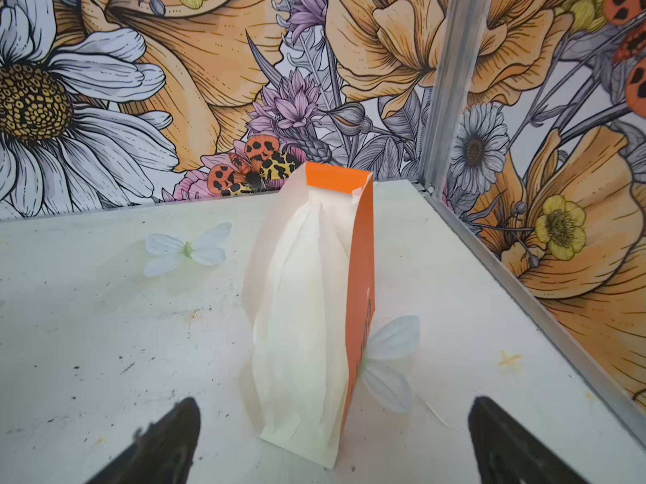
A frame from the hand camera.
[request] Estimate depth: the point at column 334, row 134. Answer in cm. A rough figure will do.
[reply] 46
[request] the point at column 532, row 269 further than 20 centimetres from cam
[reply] yes
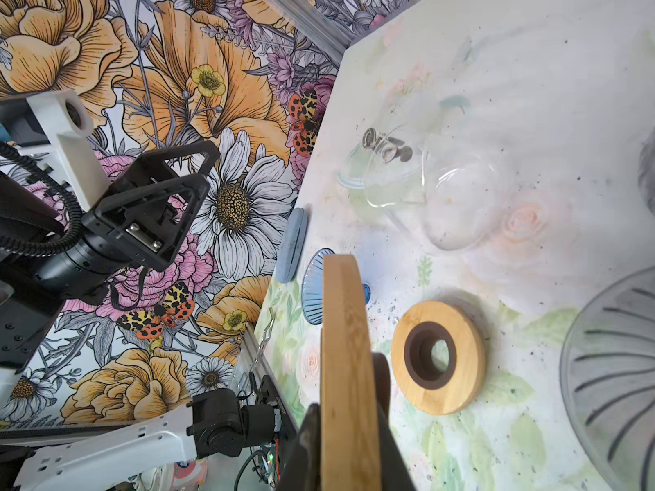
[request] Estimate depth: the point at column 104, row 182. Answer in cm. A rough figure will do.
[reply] 28
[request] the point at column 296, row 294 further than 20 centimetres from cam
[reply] yes
